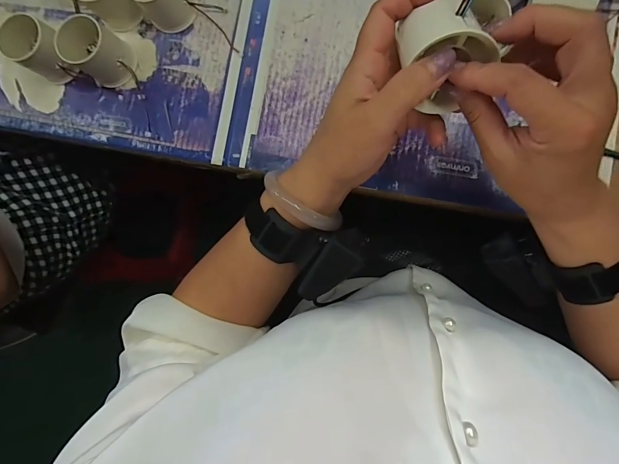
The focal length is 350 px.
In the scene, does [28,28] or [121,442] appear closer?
[121,442]

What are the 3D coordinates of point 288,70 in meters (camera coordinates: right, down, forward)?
(-0.022, -0.174, 0.364)

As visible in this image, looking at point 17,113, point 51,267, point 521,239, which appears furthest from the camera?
point 51,267

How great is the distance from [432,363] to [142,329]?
0.226 meters

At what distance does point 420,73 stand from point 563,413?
7.84 inches

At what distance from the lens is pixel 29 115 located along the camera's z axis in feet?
1.376

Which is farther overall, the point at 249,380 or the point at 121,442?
the point at 249,380

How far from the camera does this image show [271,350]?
0.221 m

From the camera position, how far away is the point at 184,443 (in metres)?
0.180

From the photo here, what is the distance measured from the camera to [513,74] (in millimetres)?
173

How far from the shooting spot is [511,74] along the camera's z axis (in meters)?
0.173

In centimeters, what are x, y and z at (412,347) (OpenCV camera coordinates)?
(6.7, 7.4, 22.4)

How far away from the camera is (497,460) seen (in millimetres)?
167

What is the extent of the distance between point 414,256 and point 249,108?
10.42 inches

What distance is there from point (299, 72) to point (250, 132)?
82 millimetres

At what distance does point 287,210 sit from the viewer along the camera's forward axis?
10.15 inches

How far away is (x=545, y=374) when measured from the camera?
0.197 metres

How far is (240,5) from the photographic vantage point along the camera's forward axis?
0.372m

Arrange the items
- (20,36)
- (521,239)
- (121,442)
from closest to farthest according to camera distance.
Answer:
1. (121,442)
2. (521,239)
3. (20,36)

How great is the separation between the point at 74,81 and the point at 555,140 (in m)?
0.482

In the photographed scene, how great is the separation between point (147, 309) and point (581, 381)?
314 mm

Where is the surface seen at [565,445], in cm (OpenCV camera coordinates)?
(12.8, 10.6, 17.1)

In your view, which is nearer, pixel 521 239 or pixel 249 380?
pixel 249 380
